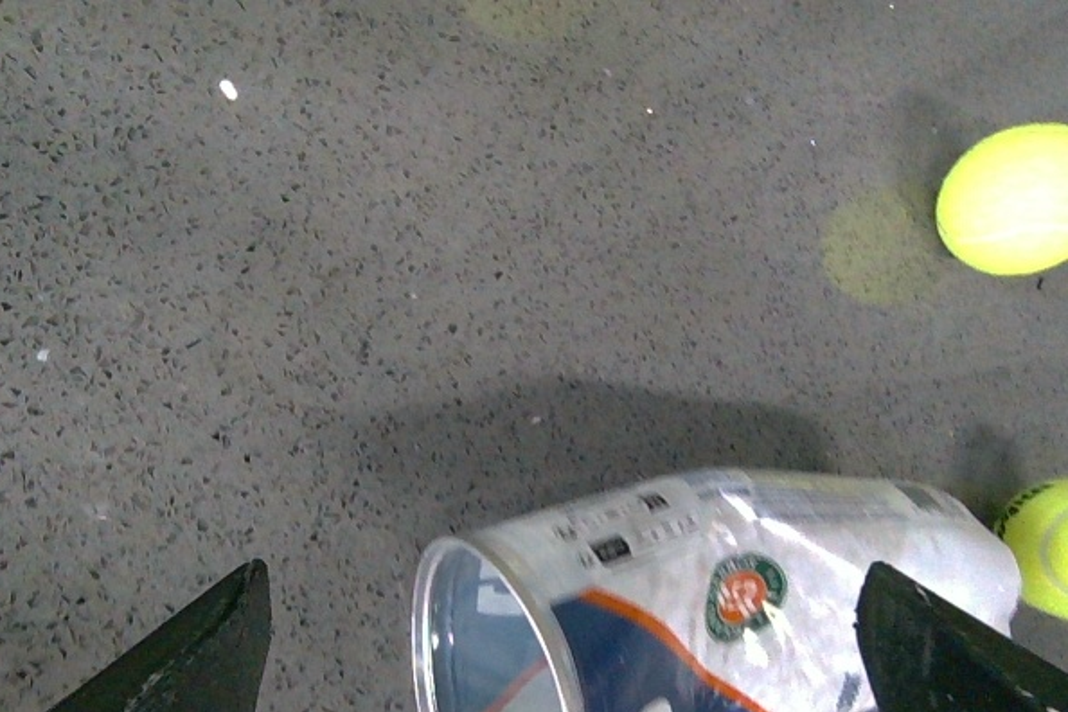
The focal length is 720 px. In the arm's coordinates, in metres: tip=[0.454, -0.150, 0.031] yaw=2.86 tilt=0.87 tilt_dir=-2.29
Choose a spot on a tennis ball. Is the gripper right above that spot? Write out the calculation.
Tennis ball: pixel (1002, 205)
Spot straight below the gripper: (329, 602)
Error right in the image ≈ 0.275 m
Error up in the image ≈ 0.179 m
Image right, in the arm's axes = (cos(yaw), sin(yaw)) = (cos(2.86), sin(2.86)) = (-0.961, 0.278)
Image up, in the arm's axes = (-sin(yaw), cos(yaw)) = (-0.278, -0.961)
Move = error right × image right + error up × image up = 0.275 × (-0.961, 0.278) + 0.179 × (-0.278, -0.961) = (-0.314, -0.096) m
New position = tip + move = (0.454, -0.150) + (-0.314, -0.096) = (0.140, -0.246) m
Distance to move = √((-0.314)² + (-0.096)²) = 0.328 m
Lined up (within 0.02 m)? 0.328 ≥ 0.02, so no
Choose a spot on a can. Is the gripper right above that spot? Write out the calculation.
Can: pixel (619, 642)
Spot straight below the gripper: (329, 602)
Error right in the image ≈ 0.052 m
Error up in the image ≈ -0.009 m
Image right, in the arm's axes = (cos(yaw), sin(yaw)) = (cos(2.86), sin(2.86)) = (-0.961, 0.278)
Image up, in the arm's axes = (-sin(yaw), cos(yaw)) = (-0.278, -0.961)
Move = error right × image right + error up × image up = 0.052 × (-0.961, 0.278) + (-0.009) × (-0.278, -0.961) = (-0.047, 0.023) m
New position = tip + move = (0.454, -0.150) + (-0.047, 0.023) = (0.407, -0.127) m
Distance to move = √((-0.047)² + 0.023²) = 0.052 m
Lined up (within 0.02 m)? 0.052 ≥ 0.02, so no
